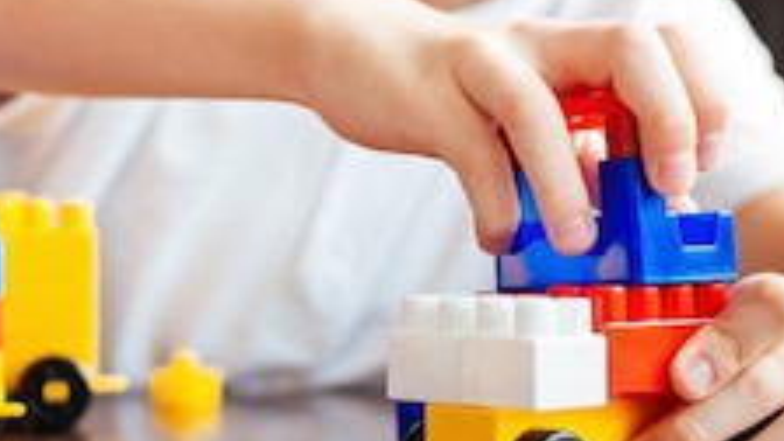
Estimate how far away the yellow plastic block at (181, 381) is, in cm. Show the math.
Edge pixels: (148, 385), (224, 385)
Real span ≈ 3.5 cm
Span in pixels = 224 - 148 = 76 px
Focal length ≈ 2490 px
Depth = focal length * real span / span in pixels = 2490 * 3.5 / 76 = 114.7 cm
